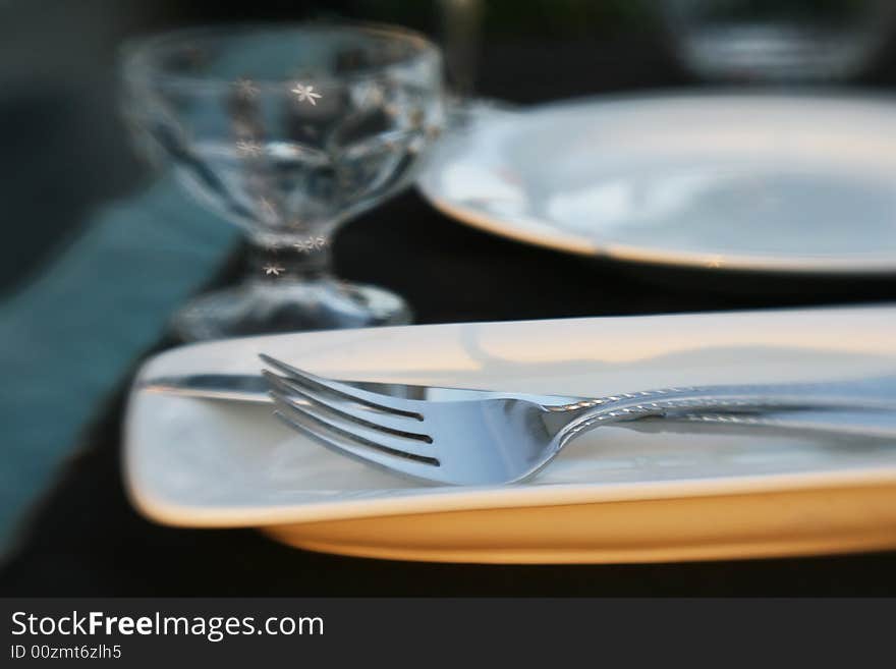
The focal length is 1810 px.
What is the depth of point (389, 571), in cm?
42.6
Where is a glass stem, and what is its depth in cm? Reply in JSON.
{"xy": [290, 261], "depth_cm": 55.9}
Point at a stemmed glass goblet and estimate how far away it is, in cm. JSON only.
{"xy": [288, 153], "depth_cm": 55.1}
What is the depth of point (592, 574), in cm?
42.8
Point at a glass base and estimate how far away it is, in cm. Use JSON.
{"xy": [288, 309], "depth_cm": 54.3}
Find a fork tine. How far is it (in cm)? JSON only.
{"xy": [357, 433], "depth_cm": 43.1}
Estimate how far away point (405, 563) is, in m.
0.429
